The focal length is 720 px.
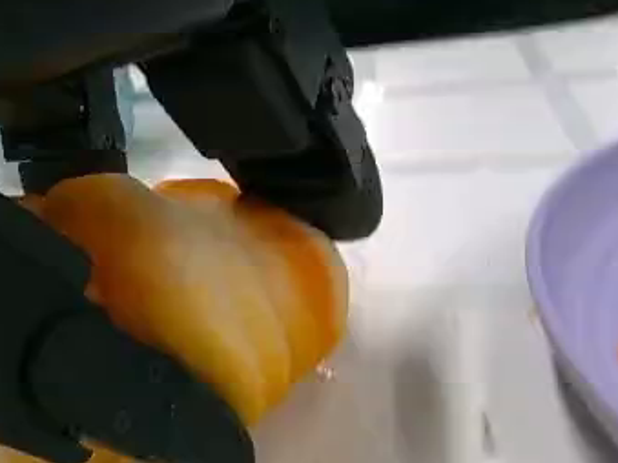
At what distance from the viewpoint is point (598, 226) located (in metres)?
0.198

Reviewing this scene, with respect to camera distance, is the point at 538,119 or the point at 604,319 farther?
the point at 538,119

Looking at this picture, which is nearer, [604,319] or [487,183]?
[604,319]

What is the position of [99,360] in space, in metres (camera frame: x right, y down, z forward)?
(-0.028, 0.017, 0.094)

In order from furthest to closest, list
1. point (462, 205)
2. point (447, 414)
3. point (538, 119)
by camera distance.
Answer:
point (538, 119)
point (462, 205)
point (447, 414)

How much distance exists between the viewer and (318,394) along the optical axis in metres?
0.177

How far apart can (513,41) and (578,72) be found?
0.220 ft

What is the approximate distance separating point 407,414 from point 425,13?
1.526 feet

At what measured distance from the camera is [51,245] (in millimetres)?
92

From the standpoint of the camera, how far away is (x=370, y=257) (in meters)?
0.230

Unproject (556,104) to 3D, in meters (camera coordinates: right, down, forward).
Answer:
(0.109, -0.056, 0.325)

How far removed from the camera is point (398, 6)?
57.1cm

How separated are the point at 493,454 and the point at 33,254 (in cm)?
10.8

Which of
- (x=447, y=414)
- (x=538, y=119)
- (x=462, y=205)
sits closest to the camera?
(x=447, y=414)

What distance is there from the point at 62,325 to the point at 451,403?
0.107 metres

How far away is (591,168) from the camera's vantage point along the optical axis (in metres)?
0.200

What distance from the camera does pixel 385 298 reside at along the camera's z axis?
0.693 ft

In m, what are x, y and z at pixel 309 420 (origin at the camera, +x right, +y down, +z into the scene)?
(0.000, 0.044, 0.170)

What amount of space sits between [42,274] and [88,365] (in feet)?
0.044

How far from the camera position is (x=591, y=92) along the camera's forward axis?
1.091ft

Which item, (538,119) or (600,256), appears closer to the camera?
(600,256)

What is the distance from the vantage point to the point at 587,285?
0.185m

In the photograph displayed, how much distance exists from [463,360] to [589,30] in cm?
30.4
